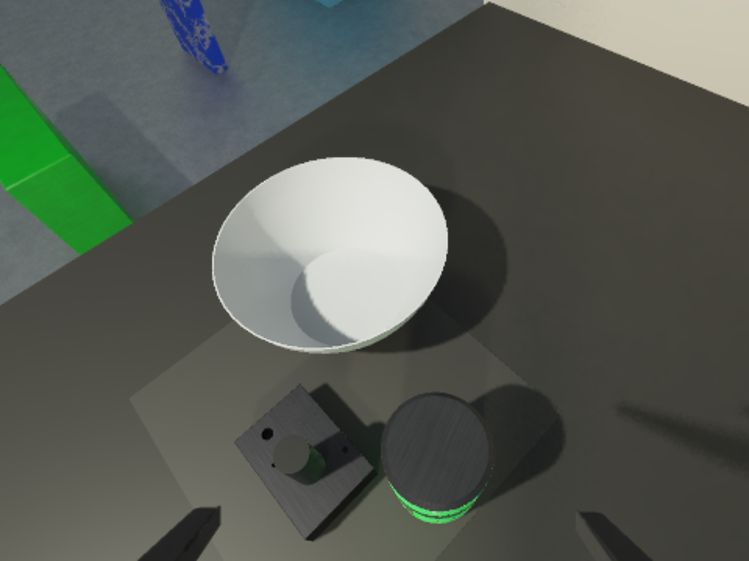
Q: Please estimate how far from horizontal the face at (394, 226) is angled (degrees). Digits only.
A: 63
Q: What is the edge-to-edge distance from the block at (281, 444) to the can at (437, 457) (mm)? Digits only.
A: 13
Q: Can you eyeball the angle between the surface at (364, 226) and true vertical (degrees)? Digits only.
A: 28
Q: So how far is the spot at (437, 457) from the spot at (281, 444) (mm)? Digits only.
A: 115
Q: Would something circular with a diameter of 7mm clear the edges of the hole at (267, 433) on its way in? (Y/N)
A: Y
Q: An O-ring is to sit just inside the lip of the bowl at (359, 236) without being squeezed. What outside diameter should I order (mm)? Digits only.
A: 209
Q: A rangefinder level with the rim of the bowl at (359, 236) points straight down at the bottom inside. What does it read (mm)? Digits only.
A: 97
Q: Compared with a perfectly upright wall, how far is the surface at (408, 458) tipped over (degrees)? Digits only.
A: 90
